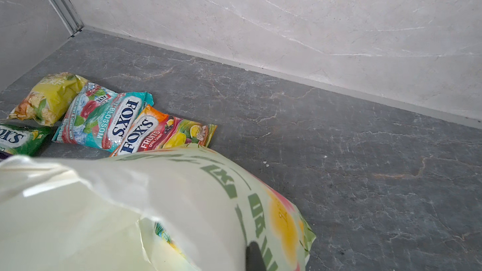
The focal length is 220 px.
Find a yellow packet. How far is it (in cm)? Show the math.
Location: (46, 102)
Edge pixels: (34, 86), (64, 113)
Span in the image = √((64 - 34)² + (113 - 86)²) = 40 px
Actual span ≈ 8.0 cm
Depth = focal length · actual span / span in the image = 220 · 8.0 / 40 = 44.0 cm
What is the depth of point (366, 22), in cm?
39.3
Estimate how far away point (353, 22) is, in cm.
39.9
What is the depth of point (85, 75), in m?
0.539
